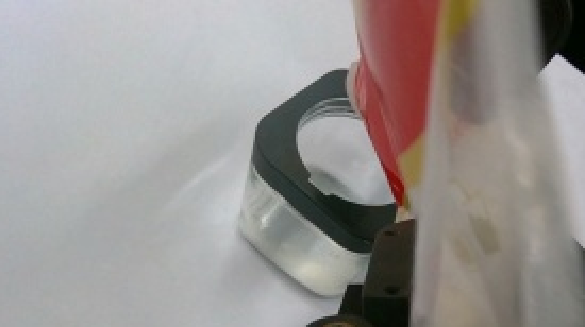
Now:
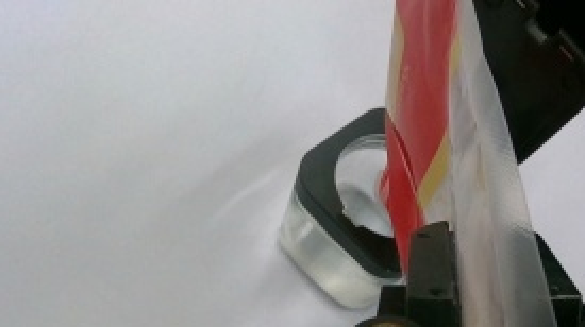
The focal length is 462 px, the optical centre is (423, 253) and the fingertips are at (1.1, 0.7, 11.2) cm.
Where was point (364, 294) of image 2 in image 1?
[341, 277]
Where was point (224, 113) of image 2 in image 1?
[165, 96]
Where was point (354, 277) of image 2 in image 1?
[328, 257]
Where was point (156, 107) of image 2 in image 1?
[84, 91]
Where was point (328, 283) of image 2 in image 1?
[299, 271]
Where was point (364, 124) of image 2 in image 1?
[324, 87]
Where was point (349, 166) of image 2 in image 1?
[312, 134]
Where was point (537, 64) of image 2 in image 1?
out of view
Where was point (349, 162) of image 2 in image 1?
[311, 129]
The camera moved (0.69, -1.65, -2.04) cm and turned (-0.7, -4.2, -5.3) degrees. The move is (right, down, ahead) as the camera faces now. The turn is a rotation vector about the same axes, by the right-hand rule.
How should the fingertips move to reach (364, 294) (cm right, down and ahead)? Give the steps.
Match in image 1: (341, 277)
Lens distortion: small
Without the rotation = (341, 277) rotated by (0.7, 4.2, 5.3) degrees = (374, 265)
Shift in y = 265 - 294 = -29 px
Pixels from centre = 265 - 253 = 12 px
Depth = (focal length · move down - pixels from centre · move ahead) / shift = (462 · (-1.65) - 12 · (-2.04)) / (-29) = (-762.3 - (-24.48)) / (-29) = -737.82 / (-29) = 25.4 cm
Right of the camera = (x - centre x) · depth / focal length = (364 - 423) · 25.4 / 462 = -3.2 cm
Down from the camera = (y - centre y) · depth / focal length = (294 - 253) · 25.4 / 462 = 2.3 cm
Offset = (right, down, depth) - fingertips = (-3.2, 2.3, 25.4) - (1.1, 0.7, 11.2) = (-4.3, 1.6, 14.2) cm
Between the fingers? no
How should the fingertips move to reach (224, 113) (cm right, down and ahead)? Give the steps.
Match in image 1: (165, 96)
Lens distortion: small
Without the rotation = (165, 96) rotated by (0.7, 4.2, 5.3) degrees = (222, 74)
Shift in y = 74 - 113 = -39 px
Pixels from centre = 74 - 253 = -179 px
Depth = (focal length · move down - pixels from centre · move ahead) / shift = (462 · (-1.65) - (-179) · (-2.04)) / (-39) = (-762.3 - 365.16) / (-39) = -1127.46 / (-39) = 28.9 cm
Right of the camera ≈ -12.6 cm
Down from the camera ≈ -8.9 cm
Offset = (right, down, depth) - fingertips = (-12.6, -8.9, 28.9) - (1.1, 0.7, 11.2) = (-13.7, -9.6, 17.7) cm
Between the fingers? no
